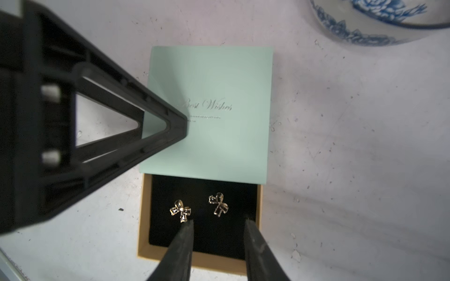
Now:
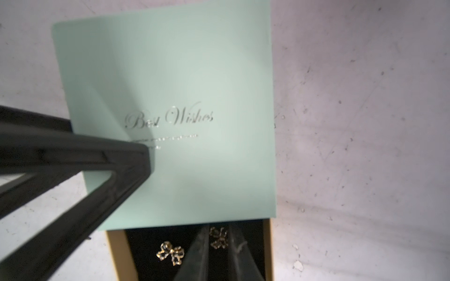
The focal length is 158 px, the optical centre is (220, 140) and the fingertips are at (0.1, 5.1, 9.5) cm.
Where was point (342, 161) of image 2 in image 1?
[328, 160]
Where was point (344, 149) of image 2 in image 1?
[329, 150]
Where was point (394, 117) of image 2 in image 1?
[365, 129]
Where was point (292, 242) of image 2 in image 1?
[289, 231]
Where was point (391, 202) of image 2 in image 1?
[374, 200]
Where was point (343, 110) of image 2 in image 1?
[325, 121]
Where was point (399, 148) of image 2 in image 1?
[373, 153]
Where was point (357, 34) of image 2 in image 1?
[330, 71]
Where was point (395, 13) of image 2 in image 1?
[355, 60]
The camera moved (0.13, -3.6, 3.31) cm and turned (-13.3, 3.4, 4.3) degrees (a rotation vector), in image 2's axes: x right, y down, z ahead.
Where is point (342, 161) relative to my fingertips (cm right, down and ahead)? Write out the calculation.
In image 1: (328, 160)
Lens distortion: small
Corrected for the turn = (328, 160) rotated by (13.3, -3.4, -4.3) degrees = (315, 116)
Disparity in y = 116 - 161 = -45 px
Pixels from centre = 116 - 140 = -24 px
Depth = (focal length * move down - pixels from centre * move ahead) / disparity = (158 * (-3.6) - (-24) * 3.31) / (-45) = (-568.8 - (-79.44)) / (-45) = -489.36 / (-45) = 10.9 cm
Right of the camera ≈ 8.5 cm
Down from the camera ≈ 1.3 cm
Offset = (right, down, depth) - fingertips = (8.5, 1.3, 10.9) - (0.1, 5.1, 9.5) = (8.4, -3.8, 1.4) cm
Would closing now pinch that exact spot? no
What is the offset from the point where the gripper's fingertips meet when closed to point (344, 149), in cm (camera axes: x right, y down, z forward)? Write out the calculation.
In image 1: (329, 150)
Lens distortion: small
Corrected for the turn = (329, 150) rotated by (13.3, -3.4, -4.3) degrees = (317, 106)
Disparity in y = 106 - 149 = -43 px
Pixels from centre = 106 - 140 = -34 px
Depth = (focal length * move down - pixels from centre * move ahead) / disparity = (158 * (-3.6) - (-34) * 3.31) / (-43) = (-568.8 - (-112.54)) / (-43) = -456.26 / (-43) = 10.6 cm
Right of the camera = (x - centre x) * depth / focal length = (344 - 220) * 10.6 / 158 = 8.3 cm
Down from the camera = (y - centre y) * depth / focal length = (149 - 140) * 10.6 / 158 = 0.6 cm
Offset = (right, down, depth) - fingertips = (8.3, 0.6, 10.6) - (0.1, 5.1, 9.5) = (8.2, -4.5, 1.1) cm
Would closing now pinch that exact spot? no
